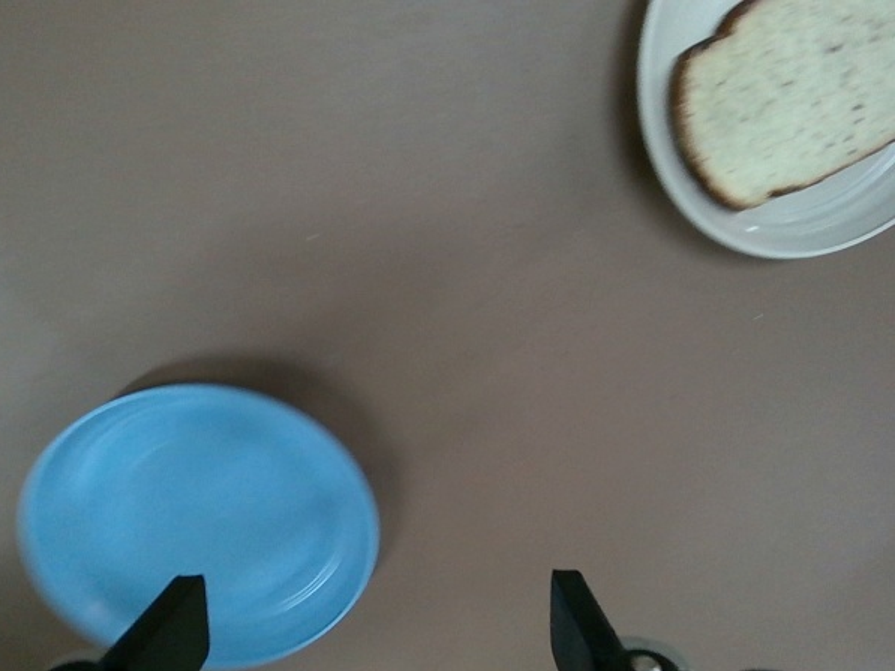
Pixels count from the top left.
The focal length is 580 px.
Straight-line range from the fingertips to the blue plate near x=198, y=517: 9.0 inches.
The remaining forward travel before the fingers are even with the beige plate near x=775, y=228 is 6.7 inches.
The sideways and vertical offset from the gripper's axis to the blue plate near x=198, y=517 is 4.9 inches left and 1.8 inches down.
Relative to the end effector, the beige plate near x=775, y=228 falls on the right.
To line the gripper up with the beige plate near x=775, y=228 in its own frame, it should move 8.2 inches right and 4.9 inches up.
